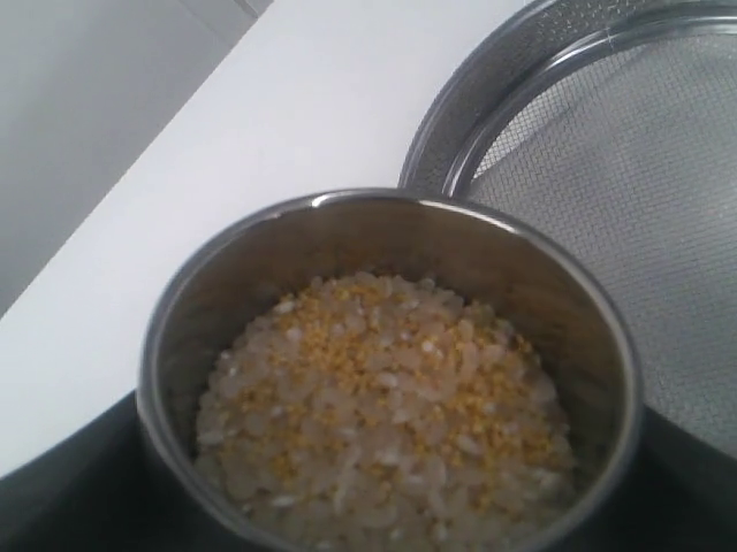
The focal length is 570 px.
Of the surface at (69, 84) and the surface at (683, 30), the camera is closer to the surface at (683, 30).
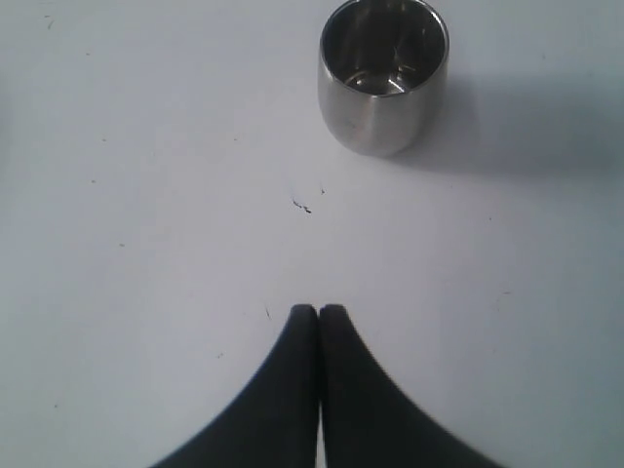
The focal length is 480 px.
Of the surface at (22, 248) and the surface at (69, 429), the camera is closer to the surface at (69, 429).
